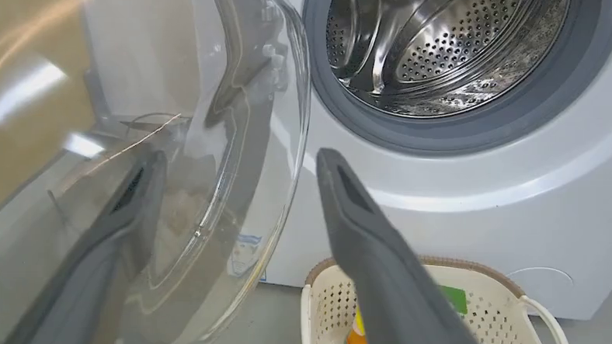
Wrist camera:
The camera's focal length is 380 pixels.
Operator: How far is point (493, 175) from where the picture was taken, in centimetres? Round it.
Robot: 56
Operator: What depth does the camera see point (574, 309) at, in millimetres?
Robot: 674
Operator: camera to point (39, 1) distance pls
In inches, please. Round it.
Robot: 6
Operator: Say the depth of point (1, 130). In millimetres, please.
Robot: 156
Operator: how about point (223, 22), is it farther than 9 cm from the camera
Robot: yes
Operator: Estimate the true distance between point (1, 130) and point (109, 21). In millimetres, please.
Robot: 74
